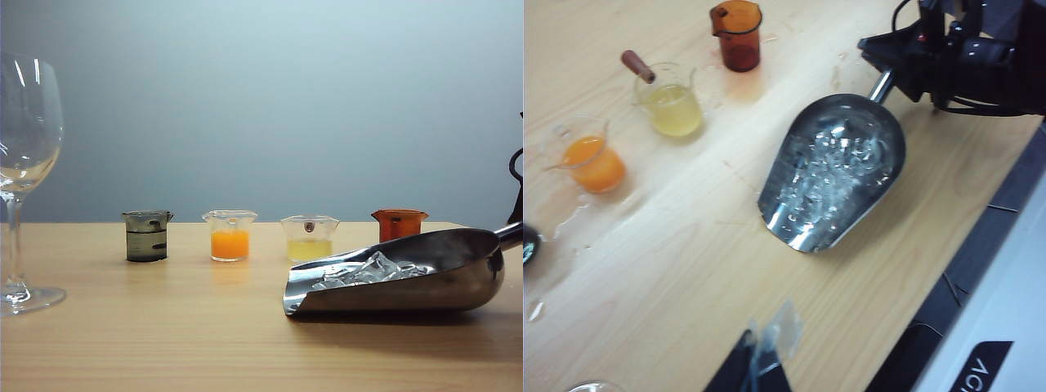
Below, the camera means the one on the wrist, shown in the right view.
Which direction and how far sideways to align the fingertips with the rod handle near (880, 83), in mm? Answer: Right by 101 mm.
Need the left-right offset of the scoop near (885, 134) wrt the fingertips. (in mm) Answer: Right by 101 mm.
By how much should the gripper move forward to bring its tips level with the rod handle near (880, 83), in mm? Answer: 337 mm.
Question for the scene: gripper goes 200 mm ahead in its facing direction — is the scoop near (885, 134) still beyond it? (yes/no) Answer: Yes.
